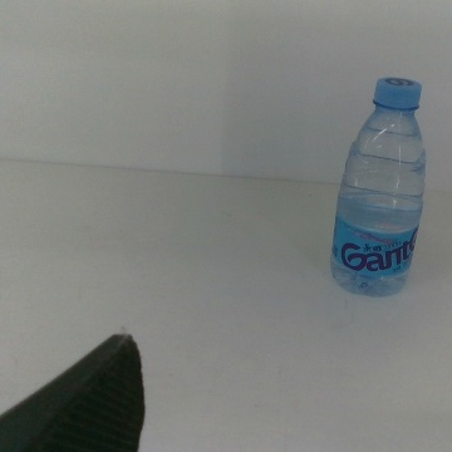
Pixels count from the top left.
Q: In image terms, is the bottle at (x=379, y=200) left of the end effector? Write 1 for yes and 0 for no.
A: 0
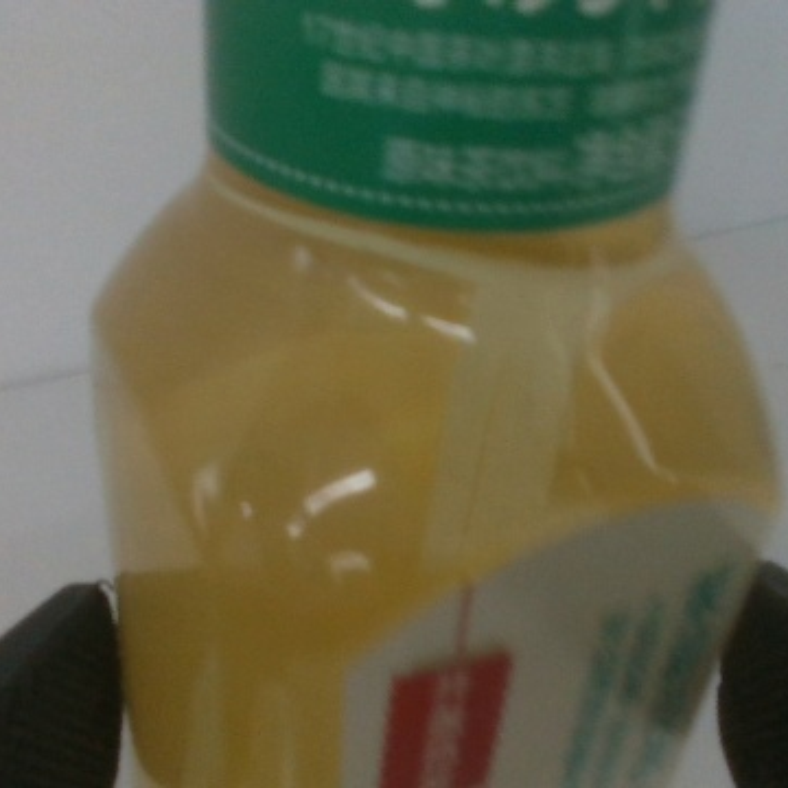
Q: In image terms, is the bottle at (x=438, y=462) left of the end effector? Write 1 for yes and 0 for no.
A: 0
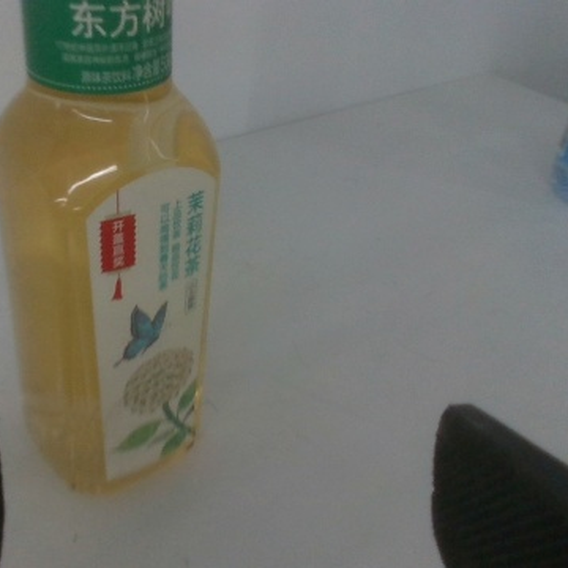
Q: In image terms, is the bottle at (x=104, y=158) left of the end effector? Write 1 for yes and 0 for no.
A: 1
